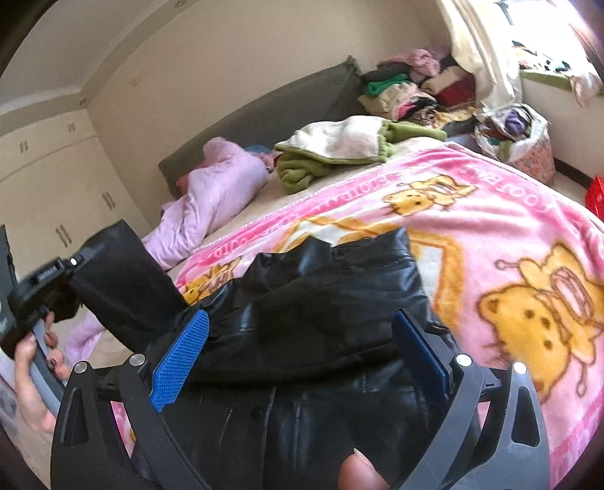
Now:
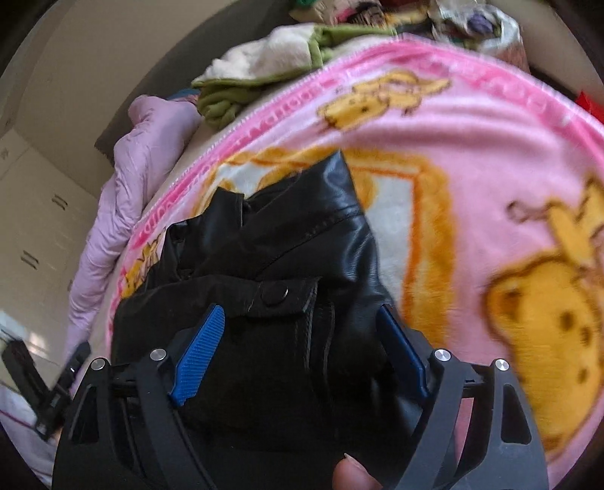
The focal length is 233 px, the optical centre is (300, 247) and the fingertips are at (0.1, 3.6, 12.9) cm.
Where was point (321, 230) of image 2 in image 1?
[394, 264]
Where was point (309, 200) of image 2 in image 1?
[387, 249]
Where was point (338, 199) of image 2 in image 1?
[403, 251]
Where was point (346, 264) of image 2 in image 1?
[406, 282]
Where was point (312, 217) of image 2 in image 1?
[388, 258]
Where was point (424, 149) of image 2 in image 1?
[452, 232]
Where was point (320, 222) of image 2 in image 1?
[393, 261]
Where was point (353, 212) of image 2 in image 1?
[410, 259]
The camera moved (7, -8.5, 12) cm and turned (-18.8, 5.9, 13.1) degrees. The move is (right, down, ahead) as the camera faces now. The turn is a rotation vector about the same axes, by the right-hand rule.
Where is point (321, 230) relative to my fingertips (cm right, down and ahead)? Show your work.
Match in image 1: (394, 264)
Lens distortion: small
Corrected for the turn = (394, 264) rotated by (18.8, -5.9, -13.1) degrees = (363, 168)
Shift in y = 168 - 230 = -62 px
Pixels from centre = 168 - 247 = -79 px
Depth = (focal length · move down - pixels from centre · move ahead) / shift = (233 · (-8.5) - (-79) · 12) / (-62) = (-1980.5 - (-948)) / (-62) = -1032.5 / (-62) = 16.7 cm
Right of the camera = (x - centre x) · depth / focal length = (321 - 300) · 16.7 / 233 = 1.5 cm
Down from the camera = (y - centre y) · depth / focal length = (230 - 247) · 16.7 / 233 = -1.2 cm
From the fingertips = (right, down, depth) - fingertips = (1.5, -1.2, 16.7) - (0.1, 3.6, 12.9) = (1.4, -4.8, 3.8) cm
If I closed now, would that point be between the fingertips? no
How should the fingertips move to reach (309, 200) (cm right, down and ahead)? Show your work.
Match in image 1: (387, 249)
Lens distortion: too large to triangulate
Estimated depth ≈ 18.5 cm
Right of the camera = (x - centre x) · depth / focal length = (309 - 300) · 18.5 / 233 = 0.7 cm
Down from the camera = (y - centre y) · depth / focal length = (200 - 247) · 18.5 / 233 = -3.7 cm
From the fingertips = (right, down, depth) - fingertips = (0.7, -3.7, 18.5) - (0.1, 3.6, 12.9) = (0.6, -7.3, 5.6) cm
If I closed now, would that point be between the fingertips? no
